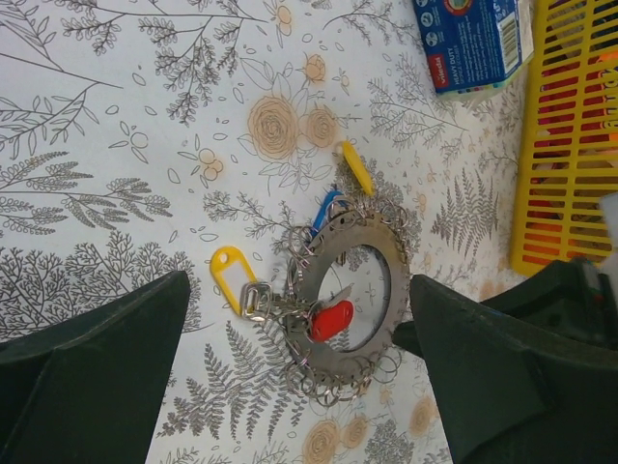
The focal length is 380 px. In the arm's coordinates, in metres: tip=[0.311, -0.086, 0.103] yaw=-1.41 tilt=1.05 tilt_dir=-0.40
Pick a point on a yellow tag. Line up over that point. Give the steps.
Yellow tag: at (228, 261)
Spot straight below the gripper: (196, 261)
Gap right in the image ≈ 0.020 m
Gap up in the image ≈ -0.002 m
Image right, in the arm's axes = (cos(yaw), sin(yaw)) = (cos(-1.41), sin(-1.41)) = (0.160, -0.987)
Image up, in the arm's axes = (-sin(yaw), cos(yaw)) = (0.987, 0.160)
Move = gap right × image right + gap up × image up = 0.020 × (0.160, -0.987) + (-0.002) × (0.987, 0.160) = (0.001, -0.020) m
New position = tip + move = (0.311, -0.086) + (0.001, -0.020) = (0.312, -0.106) m
Length of the move = √(0.001² + (-0.020)²) = 0.02002 m
Lined up to begin with (within 0.02 m)? 0.02002 ≥ 0.02, so no
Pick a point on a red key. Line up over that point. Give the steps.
Red key: at (331, 321)
Spot straight below the gripper: (196, 261)
Gap right in the image ≈ 0.102 m
Gap up in the image ≈ -0.052 m
Image right, in the arm's axes = (cos(yaw), sin(yaw)) = (cos(-1.41), sin(-1.41)) = (0.160, -0.987)
Image up, in the arm's axes = (-sin(yaw), cos(yaw)) = (0.987, 0.160)
Move = gap right × image right + gap up × image up = 0.102 × (0.160, -0.987) + (-0.052) × (0.987, 0.160) = (-0.035, -0.109) m
New position = tip + move = (0.311, -0.086) + (-0.035, -0.109) = (0.276, -0.195) m
Length of the move = √((-0.035)² + (-0.109)²) = 0.114 m
Lined up to begin with (within 0.02 m)? 0.114 ≥ 0.02, so no
